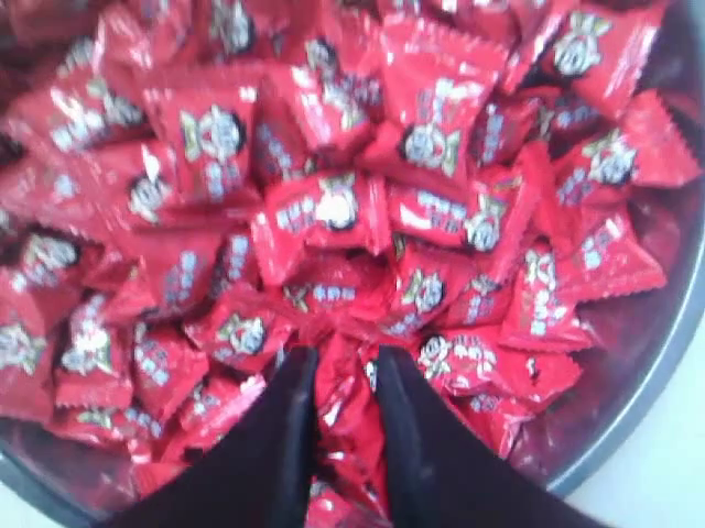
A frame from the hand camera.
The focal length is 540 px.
Please report the distance between the lens and the point at (394,57). Give it in centimetres.
Roughly 14.2 cm.
Quick one: depth of the point at (44,303) (centimetres)?
Roughly 16.3 cm.
Determine the distance from the point at (684,402) to the point at (399,419). Give it in centimetres.
Roughly 17.3 cm.
What's the camera depth reading for the point at (684,402) (centimetres)?
Roughly 20.8 cm.
How far would I have to move to get from the point at (394,57) to the point at (66,74) in a straight line (centimetres)?
Roughly 8.6 cm.
I'm wondering how far the point at (296,300) is from the point at (44,303). Give it in centimetres.
Roughly 7.5 cm.
How far into the scene is the point at (296,300), counting from the camera (centimetres)?
Roughly 17.3 cm.
